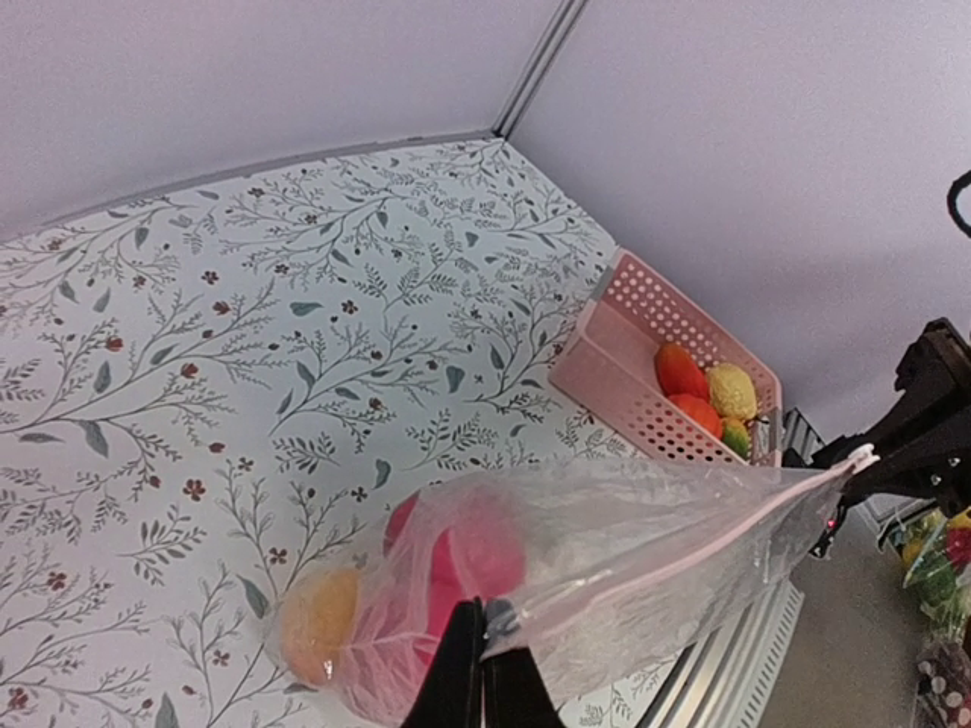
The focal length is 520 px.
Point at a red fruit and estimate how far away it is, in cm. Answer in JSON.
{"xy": [678, 375], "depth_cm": 60.5}
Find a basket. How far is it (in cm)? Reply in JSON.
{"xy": [634, 311], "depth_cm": 67.3}
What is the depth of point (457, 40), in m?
0.65
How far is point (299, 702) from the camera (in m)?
0.28
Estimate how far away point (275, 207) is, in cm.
53.7
